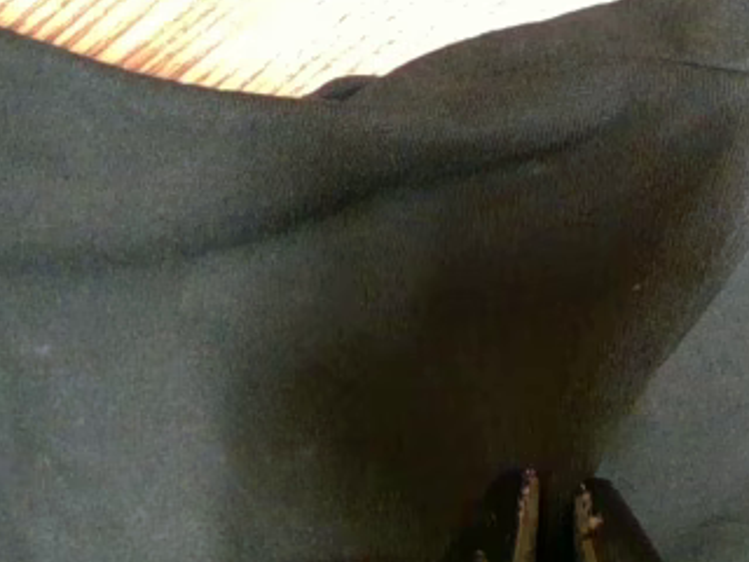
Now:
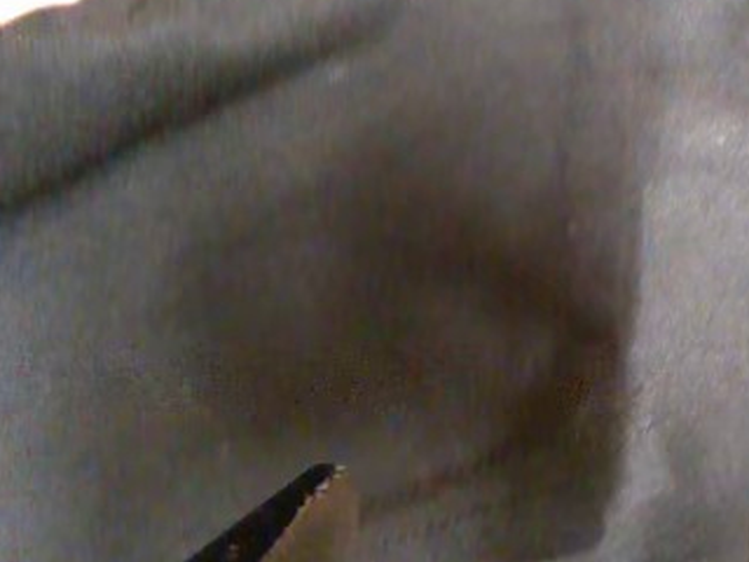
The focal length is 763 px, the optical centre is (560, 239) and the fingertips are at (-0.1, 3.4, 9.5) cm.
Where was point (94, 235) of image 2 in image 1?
[341, 255]
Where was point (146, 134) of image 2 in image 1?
[389, 190]
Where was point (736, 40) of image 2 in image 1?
out of view
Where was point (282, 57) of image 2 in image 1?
[497, 151]
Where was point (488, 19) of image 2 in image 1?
[656, 144]
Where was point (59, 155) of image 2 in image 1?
[330, 193]
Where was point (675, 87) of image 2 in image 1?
out of view
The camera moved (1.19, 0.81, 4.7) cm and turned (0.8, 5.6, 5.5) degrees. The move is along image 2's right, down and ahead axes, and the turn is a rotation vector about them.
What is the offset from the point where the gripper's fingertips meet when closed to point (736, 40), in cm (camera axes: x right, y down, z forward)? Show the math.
In image 1: out of view, so can't triangulate
Estimated depth: about 13.0 cm
Right of the camera = (x - centre x) * depth / focal length = (736 - 560) * 13.0 / 763 = 3.0 cm
Down from the camera = (y - centre y) * depth / focal length = (40 - 239) * 13.0 / 763 = -3.4 cm
Offset = (right, down, depth) - fingertips = (3.0, -3.4, 13.0) - (-0.1, 3.4, 9.5) = (3.1, -6.8, 3.5) cm
Between the fingers? no
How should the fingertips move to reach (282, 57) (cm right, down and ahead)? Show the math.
In image 1: (497, 151)
Lens distortion: small
Corrected for the turn = (497, 151) rotated by (-0.8, -5.6, -5.5) degrees = (414, 171)
Parallax in x = 414 - 282 = 132 px
Pixels from centre = 414 - 560 = -146 px
Depth = (focal length * move right - pixels from centre * move ahead) / parallax = (763 * 1.19 - (-146) * 4.7) / 132 = (907.97 - (-686.2)) / 132 = 1594.17 / 132 = 12.1 cm
Right of the camera = (x - centre x) * depth / focal length = (282 - 560) * 12.1 / 763 = -4.4 cm
Down from the camera = (y - centre y) * depth / focal length = (57 - 239) * 12.1 / 763 = -2.9 cm
Offset = (right, down, depth) - fingertips = (-4.4, -2.9, 12.1) - (-0.1, 3.4, 9.5) = (-4.3, -6.3, 2.6) cm
Between the fingers? no
